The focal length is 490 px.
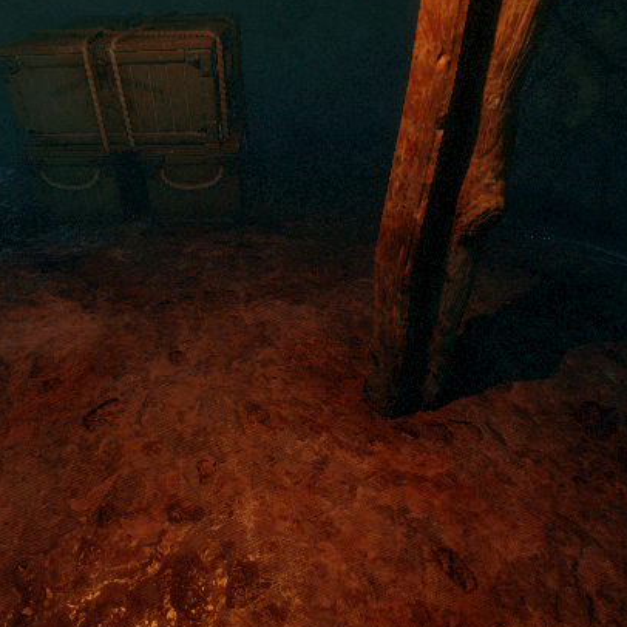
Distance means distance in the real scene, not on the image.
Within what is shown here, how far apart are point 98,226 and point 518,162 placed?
471cm

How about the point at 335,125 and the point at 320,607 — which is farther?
the point at 335,125

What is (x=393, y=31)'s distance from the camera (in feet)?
23.8

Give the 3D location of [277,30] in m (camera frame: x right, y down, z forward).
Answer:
(-0.61, -4.22, 7.76)

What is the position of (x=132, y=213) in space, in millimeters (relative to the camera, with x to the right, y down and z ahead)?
(-2070, -1113, 5442)

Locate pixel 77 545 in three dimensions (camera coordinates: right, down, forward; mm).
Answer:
(-1208, 1193, 2305)

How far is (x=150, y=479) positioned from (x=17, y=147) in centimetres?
605

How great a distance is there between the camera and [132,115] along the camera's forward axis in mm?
4669

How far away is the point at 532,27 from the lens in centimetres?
201

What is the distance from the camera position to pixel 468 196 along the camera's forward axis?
2.38m

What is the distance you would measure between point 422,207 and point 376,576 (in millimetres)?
1699

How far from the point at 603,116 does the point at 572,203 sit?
0.82m

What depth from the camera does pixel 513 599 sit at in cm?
227

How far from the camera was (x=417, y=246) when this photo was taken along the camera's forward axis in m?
2.44

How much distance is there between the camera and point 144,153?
15.8 feet

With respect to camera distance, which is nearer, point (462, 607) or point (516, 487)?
point (462, 607)

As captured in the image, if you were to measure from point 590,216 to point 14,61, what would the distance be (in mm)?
5790

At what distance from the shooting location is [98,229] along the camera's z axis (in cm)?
513

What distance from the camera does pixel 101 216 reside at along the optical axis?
5.27 meters

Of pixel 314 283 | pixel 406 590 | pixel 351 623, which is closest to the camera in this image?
pixel 351 623

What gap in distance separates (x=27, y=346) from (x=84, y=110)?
2481mm

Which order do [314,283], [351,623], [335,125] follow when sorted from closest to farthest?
1. [351,623]
2. [314,283]
3. [335,125]
